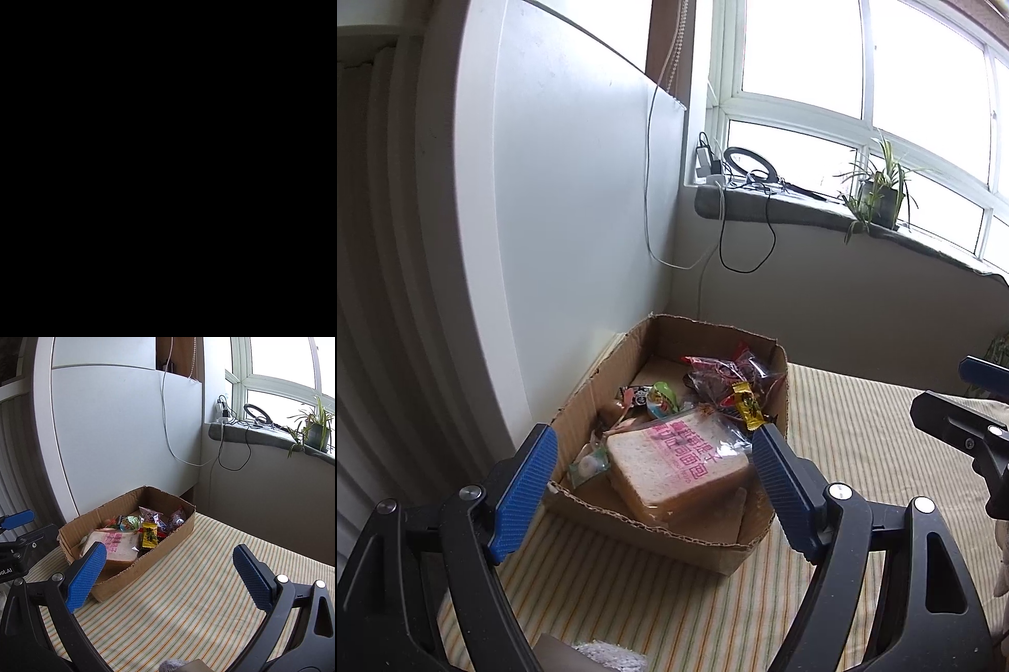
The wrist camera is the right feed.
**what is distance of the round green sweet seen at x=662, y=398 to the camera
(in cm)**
31.5

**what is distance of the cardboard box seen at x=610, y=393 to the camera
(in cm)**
31.5

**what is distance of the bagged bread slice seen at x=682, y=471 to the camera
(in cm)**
21.9

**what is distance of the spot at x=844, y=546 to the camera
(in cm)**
5.1

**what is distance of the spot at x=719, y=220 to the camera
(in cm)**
72.7

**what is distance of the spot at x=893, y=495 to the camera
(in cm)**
24.3

